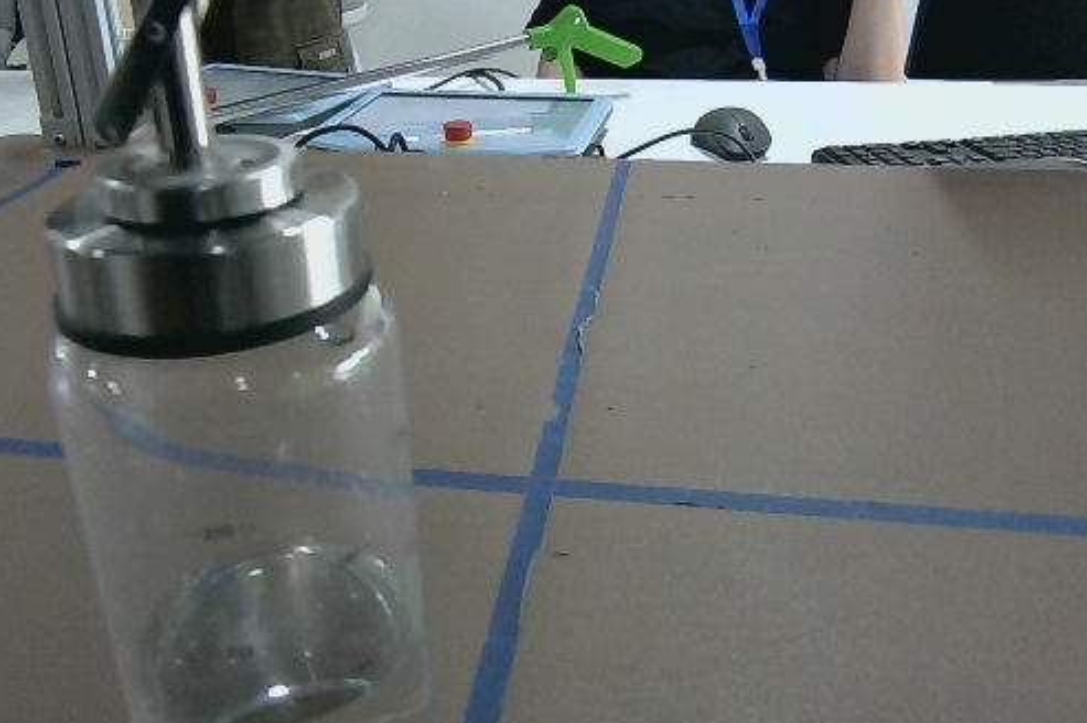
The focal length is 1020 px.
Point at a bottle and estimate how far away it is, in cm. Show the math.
Position in the image: (228, 373)
Opposite edges: (51, 387), (398, 355)
Size in the image = √((398 − 51)² + (387 − 355)²) = 348 px
Actual size ≈ 5.8 cm
Depth = focal length × actual size / size in the image = 1020 × 5.8 / 348 = 17.0 cm
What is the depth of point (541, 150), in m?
0.995
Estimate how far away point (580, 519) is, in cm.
35.8
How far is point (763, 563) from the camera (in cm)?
33.5
